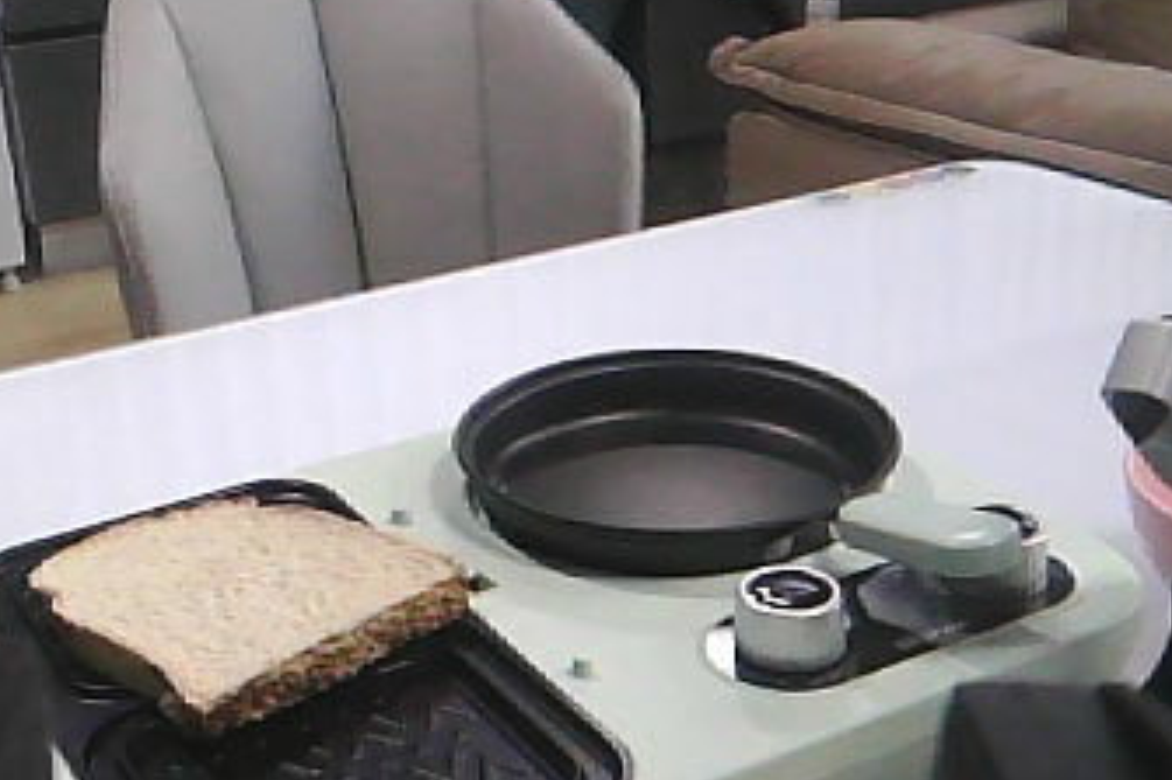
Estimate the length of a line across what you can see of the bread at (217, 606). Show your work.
Real size ≈ 10.5 cm
Endpoints: (89, 668), (377, 531)
Size in the image = √((377 - 89)² + (668 - 531)²) = 319 px
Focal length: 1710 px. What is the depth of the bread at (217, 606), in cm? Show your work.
Distance = focal length × real size / size in the image = 1710 × 10.5 / 319 = 56.3 cm
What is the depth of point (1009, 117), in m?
1.759
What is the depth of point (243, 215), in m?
1.460
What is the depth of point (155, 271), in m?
1.354
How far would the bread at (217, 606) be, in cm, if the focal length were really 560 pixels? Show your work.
Distance = focal length × real size / size in the image = 560 × 10.5 / 319 = 18.4 cm
